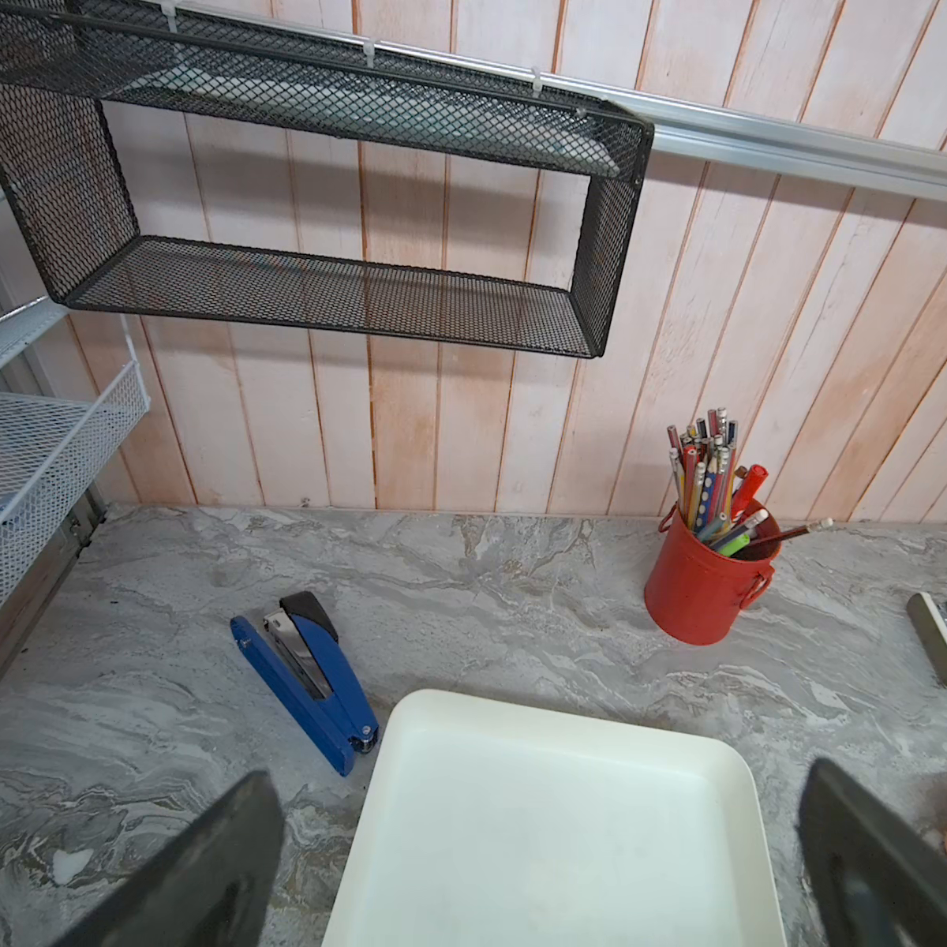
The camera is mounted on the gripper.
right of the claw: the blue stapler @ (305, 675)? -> nope
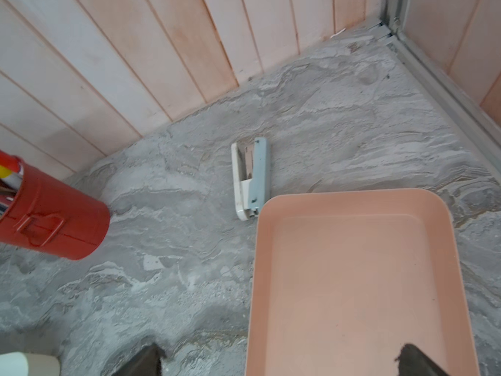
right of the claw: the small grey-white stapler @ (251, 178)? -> nope
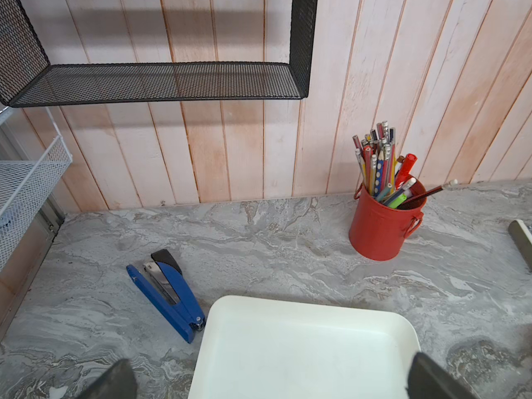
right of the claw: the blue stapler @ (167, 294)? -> nope
